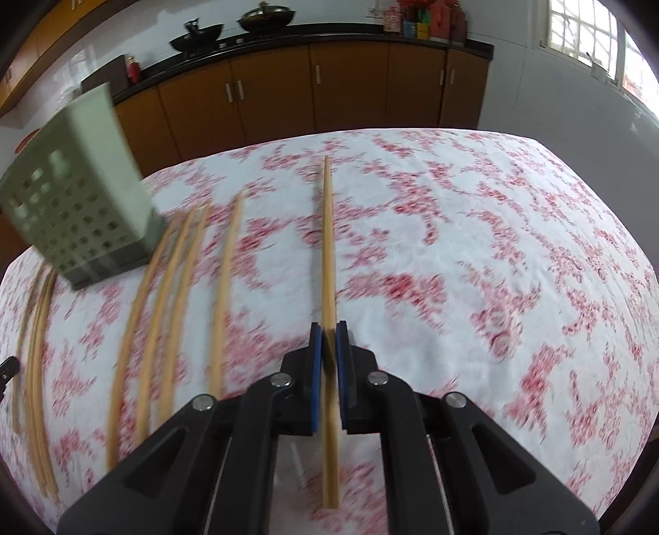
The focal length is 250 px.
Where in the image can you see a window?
[584,37]

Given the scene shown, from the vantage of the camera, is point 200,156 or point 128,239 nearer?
point 128,239

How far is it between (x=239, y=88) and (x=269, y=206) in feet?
3.654

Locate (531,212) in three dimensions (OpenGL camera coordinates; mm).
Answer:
(201, 55, -185)

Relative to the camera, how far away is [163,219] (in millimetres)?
187

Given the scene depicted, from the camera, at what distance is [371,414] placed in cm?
6.6

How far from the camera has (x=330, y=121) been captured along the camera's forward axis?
1167 mm

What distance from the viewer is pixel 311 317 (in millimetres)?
133

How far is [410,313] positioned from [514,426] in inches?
3.54

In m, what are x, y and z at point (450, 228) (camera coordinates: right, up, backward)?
(0.090, 0.030, -0.171)

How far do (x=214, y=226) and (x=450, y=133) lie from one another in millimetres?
325

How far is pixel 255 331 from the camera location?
0.422ft

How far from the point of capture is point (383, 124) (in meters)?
1.233

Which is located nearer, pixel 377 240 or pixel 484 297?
pixel 484 297

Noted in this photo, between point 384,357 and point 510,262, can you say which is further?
point 510,262

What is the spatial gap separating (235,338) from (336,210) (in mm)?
115

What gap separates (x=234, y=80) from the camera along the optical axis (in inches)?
33.69

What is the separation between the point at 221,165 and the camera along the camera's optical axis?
242 millimetres
